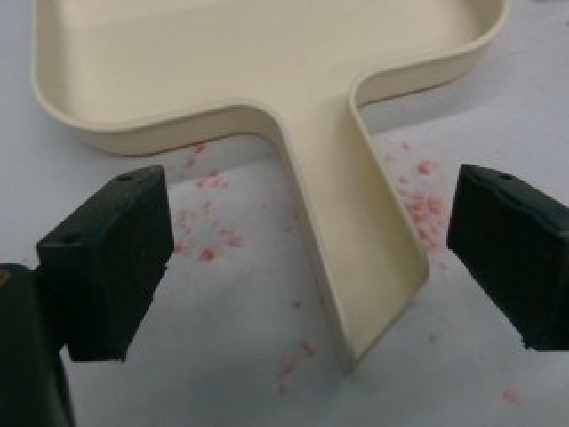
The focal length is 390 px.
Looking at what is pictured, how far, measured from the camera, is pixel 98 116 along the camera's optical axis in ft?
0.480

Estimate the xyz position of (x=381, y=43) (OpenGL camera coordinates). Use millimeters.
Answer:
(40, 70, -158)

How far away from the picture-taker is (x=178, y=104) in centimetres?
14.8

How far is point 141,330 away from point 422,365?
0.266 feet

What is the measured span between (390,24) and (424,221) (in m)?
0.091

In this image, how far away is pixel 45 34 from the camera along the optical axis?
15.3 cm

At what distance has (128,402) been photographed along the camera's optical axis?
0.105 metres

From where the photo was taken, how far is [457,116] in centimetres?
14.1

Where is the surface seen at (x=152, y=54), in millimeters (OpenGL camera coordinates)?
(-54, 65, -159)

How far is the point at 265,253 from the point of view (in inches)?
4.80

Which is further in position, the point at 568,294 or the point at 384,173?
the point at 384,173

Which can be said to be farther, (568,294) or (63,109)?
(63,109)

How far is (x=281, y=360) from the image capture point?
109mm

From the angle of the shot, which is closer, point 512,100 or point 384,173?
point 384,173

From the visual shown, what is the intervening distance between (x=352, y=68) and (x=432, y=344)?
10.5 cm

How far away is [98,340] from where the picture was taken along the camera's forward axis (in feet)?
0.226

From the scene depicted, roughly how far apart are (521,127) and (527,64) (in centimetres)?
3.2
